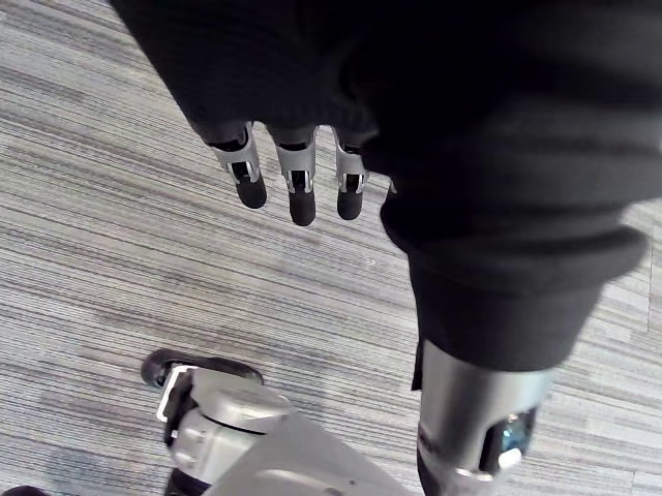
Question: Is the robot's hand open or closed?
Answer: Open

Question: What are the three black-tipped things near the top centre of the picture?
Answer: Robot fingers

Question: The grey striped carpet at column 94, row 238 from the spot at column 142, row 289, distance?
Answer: ~0.112 m

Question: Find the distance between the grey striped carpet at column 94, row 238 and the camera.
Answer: ~0.515 m

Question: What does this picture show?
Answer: A robot hand with a black covering and black-tipped metal fingers is held above a grey striped floor, with a silvery robot part and a black foot-like piece below.

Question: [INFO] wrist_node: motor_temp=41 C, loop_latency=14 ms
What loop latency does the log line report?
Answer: The log line reports a loop latency of 14 ms.

